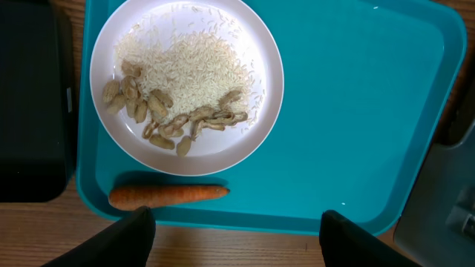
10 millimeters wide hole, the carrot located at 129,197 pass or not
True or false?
false
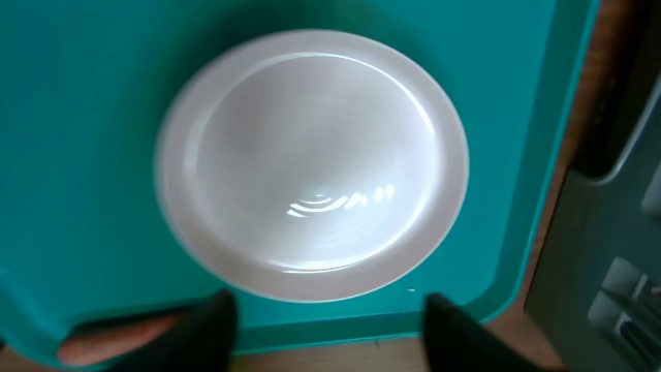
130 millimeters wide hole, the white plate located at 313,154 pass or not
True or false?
false
